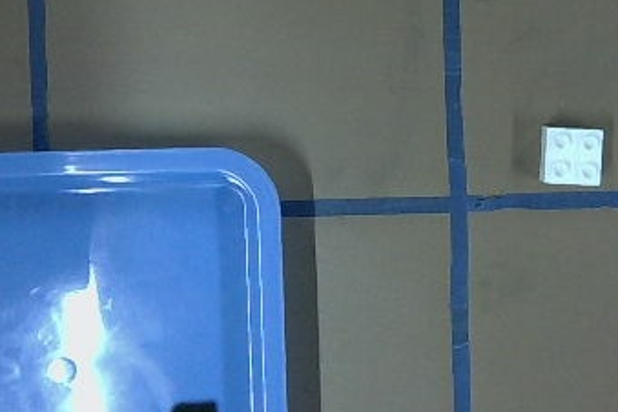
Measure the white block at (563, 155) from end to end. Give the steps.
Physical size ≈ 3.3 cm
Endpoints: (542, 154), (600, 158)
Apparent size = √((600 - 542)² + (158 - 154)²) = 58 px
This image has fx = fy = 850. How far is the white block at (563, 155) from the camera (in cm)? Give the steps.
Distance = focal length × physical size / apparent size = 850 × 3.3 / 58 = 48.4 cm
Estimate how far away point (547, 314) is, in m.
0.499
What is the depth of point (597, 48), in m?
0.493
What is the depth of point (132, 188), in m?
0.498
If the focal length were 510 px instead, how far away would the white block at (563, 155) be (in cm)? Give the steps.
Distance = focal length × physical size / apparent size = 510 × 3.3 / 58 = 29.0 cm
